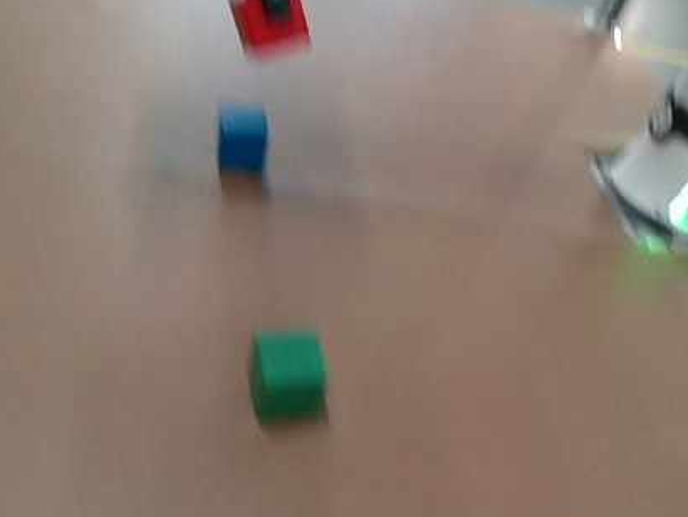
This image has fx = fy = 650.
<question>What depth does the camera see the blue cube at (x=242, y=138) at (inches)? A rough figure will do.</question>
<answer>27 in.</answer>
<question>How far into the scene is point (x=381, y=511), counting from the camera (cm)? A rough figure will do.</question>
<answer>47 cm.</answer>
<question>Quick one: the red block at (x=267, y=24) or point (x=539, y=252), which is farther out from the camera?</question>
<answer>Point (x=539, y=252).</answer>
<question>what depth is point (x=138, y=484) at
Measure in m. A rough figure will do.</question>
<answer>0.45 m.</answer>
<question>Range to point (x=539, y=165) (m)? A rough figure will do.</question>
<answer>0.90 m.</answer>
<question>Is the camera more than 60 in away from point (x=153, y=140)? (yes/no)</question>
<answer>No.</answer>
